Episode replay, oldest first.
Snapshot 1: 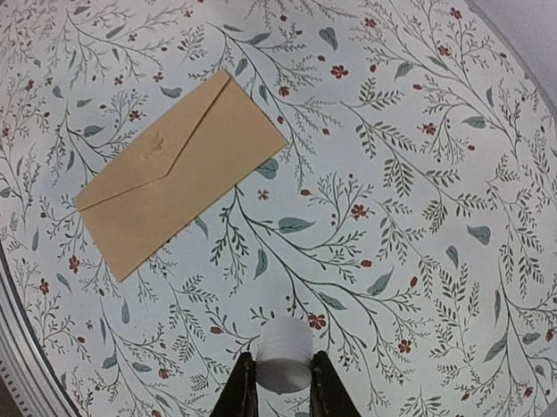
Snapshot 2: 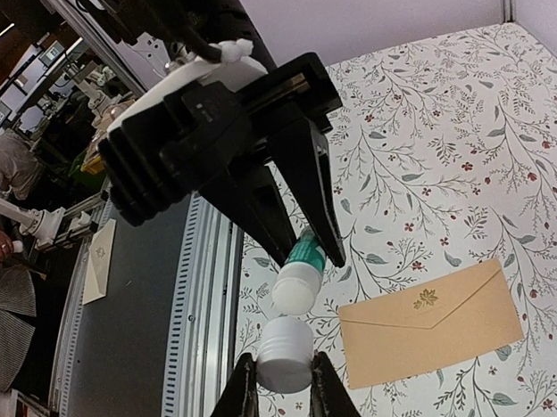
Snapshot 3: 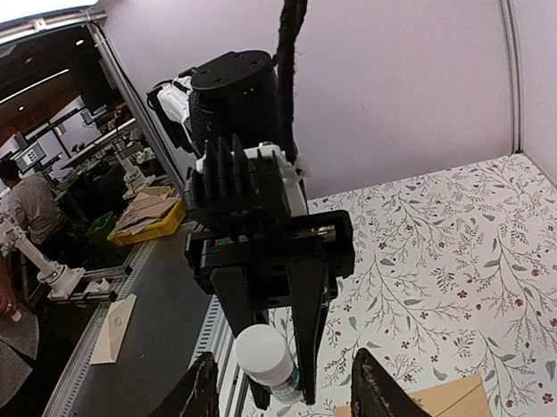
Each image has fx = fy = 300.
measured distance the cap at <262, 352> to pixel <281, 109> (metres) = 0.093
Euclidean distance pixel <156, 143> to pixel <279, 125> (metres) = 0.829
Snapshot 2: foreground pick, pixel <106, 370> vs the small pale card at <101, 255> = pixel <106, 370>
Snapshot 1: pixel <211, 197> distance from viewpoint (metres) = 0.277
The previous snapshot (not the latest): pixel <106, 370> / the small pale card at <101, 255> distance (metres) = 0.284
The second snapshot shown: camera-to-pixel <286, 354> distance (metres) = 0.086
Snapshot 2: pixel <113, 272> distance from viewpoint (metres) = 0.634
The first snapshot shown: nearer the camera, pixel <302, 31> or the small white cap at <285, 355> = small white cap at <285, 355>
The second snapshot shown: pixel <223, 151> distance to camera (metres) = 0.074
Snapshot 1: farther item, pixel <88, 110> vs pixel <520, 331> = pixel <88, 110>
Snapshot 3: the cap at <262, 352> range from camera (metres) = 0.102
